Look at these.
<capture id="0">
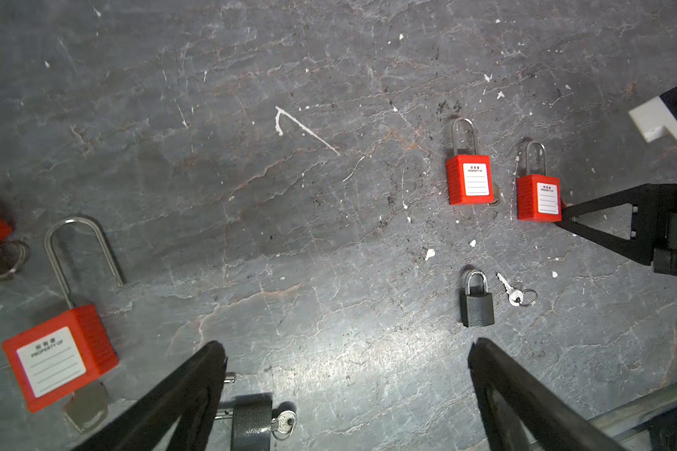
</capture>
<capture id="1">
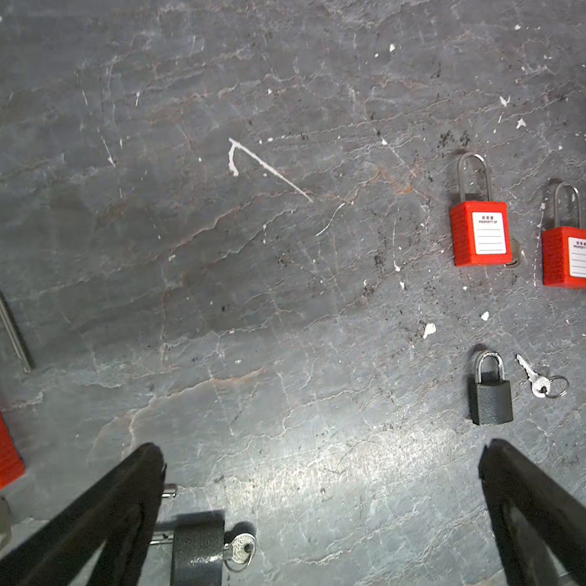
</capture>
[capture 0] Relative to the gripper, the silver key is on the right.
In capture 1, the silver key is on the right.
